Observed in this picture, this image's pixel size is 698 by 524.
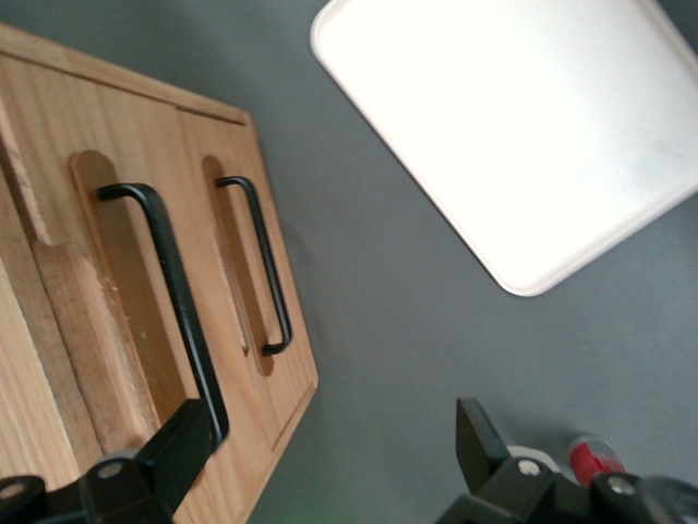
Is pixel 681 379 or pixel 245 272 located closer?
pixel 245 272

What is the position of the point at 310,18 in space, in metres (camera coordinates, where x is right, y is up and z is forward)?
(-0.048, 0.267, 0.456)

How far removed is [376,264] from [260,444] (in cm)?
23.5

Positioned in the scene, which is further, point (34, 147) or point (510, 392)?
point (510, 392)

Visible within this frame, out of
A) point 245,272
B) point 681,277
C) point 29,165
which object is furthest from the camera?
point 681,277

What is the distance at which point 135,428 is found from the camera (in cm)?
23.1

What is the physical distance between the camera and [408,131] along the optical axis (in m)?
0.461

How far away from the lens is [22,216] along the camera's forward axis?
19.2 centimetres

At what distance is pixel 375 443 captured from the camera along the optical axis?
55.5cm

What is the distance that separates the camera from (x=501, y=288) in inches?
18.95

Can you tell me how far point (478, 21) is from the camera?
426mm

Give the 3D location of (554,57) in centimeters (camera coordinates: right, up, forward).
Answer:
(20.3, 20.7, 42.1)

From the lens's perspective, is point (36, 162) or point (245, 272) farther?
point (245, 272)

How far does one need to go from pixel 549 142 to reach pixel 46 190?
435 mm

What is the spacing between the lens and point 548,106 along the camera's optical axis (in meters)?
0.431

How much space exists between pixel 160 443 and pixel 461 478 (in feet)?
1.729

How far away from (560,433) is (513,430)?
5.4 centimetres

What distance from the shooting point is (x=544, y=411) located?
1.651ft

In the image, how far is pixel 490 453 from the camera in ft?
0.342

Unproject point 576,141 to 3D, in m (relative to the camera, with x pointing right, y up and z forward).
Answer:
(0.231, 0.126, 0.433)

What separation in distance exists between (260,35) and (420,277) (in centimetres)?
33.1

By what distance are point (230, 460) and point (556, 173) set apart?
41.3 cm

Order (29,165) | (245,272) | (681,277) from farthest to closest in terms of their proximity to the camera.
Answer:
(681,277) > (245,272) > (29,165)
